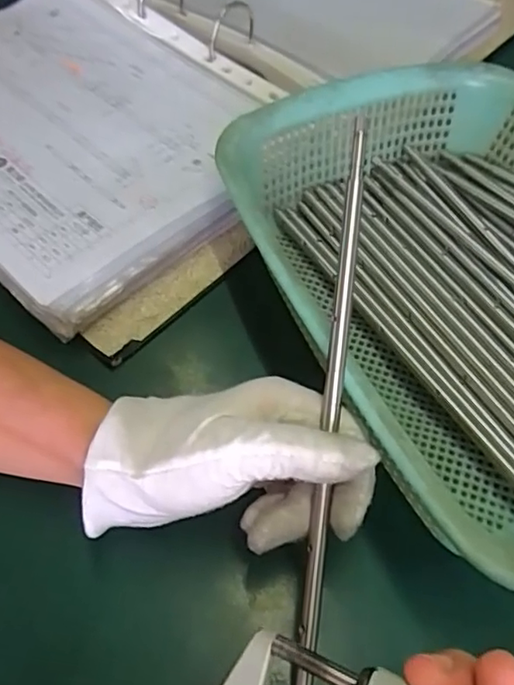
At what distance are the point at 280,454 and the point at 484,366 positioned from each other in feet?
0.505

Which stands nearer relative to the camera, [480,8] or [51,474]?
[51,474]

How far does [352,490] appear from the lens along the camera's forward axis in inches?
9.50

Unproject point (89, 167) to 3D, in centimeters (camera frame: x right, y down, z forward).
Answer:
(-11.1, -11.6, 38.0)

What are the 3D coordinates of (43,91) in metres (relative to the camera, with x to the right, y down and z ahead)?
(-0.157, -0.184, 0.421)

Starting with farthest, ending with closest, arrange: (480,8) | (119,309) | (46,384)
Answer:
(480,8) → (119,309) → (46,384)

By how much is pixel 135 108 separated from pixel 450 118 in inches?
8.83

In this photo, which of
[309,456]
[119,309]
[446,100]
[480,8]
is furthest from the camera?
[480,8]

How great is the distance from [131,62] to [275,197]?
16.9 cm

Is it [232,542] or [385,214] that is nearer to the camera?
[232,542]

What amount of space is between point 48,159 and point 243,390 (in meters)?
0.234

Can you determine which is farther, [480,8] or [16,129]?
[480,8]

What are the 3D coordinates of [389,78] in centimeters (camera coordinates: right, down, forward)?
(8.5, -17.1, 37.5)

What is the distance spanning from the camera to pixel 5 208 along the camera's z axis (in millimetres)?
356

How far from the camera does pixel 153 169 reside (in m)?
0.383

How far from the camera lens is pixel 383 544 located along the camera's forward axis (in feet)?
0.972

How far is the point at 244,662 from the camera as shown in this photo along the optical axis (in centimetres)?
20.0

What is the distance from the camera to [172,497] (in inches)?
9.25

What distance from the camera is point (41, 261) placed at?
335 mm

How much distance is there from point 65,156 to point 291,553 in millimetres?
288

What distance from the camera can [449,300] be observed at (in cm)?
34.3

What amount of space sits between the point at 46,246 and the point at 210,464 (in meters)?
0.191

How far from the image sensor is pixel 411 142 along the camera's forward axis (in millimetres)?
410
